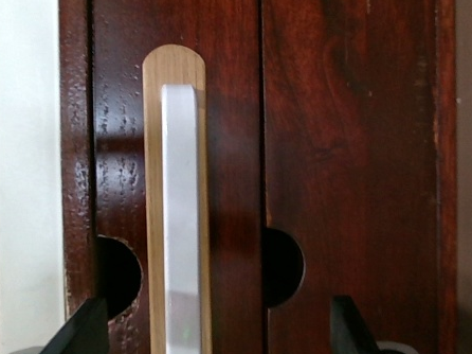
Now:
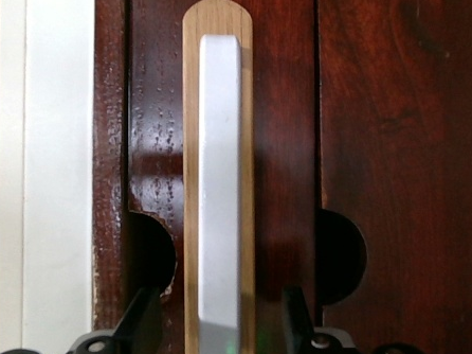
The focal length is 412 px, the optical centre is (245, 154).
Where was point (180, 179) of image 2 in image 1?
[143, 206]
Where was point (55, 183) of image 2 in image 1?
[26, 214]
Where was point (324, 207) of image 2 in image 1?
[268, 226]
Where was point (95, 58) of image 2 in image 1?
[61, 99]
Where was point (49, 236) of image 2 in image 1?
[22, 262]
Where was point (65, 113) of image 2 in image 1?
[33, 149]
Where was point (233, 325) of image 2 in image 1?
[195, 334]
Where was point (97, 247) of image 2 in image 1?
[69, 270]
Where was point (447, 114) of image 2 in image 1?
[369, 144]
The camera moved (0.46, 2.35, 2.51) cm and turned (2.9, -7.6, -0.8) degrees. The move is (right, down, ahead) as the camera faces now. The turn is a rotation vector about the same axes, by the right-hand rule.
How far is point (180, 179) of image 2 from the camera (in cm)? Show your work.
Same point in image 1: (143, 206)
Lens distortion: small
With the camera's turn undone = (143, 206) rotated by (-2.9, 7.6, 0.8) degrees = (198, 225)
Disparity in y = 225 − 179 = 46 px
Pixels from centre = 225 − 154 = 71 px
Depth = (focal length × move down − pixels from centre × move ahead) ÷ disparity = (412 × 2.35 − 71 × 2.51) ÷ 46 = (968.2 − 178.21) ÷ 46 = 789.99 ÷ 46 = 17.2 cm
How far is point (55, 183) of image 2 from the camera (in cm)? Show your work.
Same point in image 1: (26, 214)
Lens distortion: small
With the camera's turn undone = (26, 214) rotated by (-2.9, 7.6, 0.8) degrees = (89, 229)
Disparity in y = 229 − 183 = 46 px
Pixels from centre = 229 − 154 = 75 px
Depth = (focal length × move down − pixels from centre × move ahead) ÷ disparity = (412 × 2.35 − 75 × 2.51) ÷ 46 = (968.2 − 188.25) ÷ 46 = 779.95 ÷ 46 = 17.0 cm
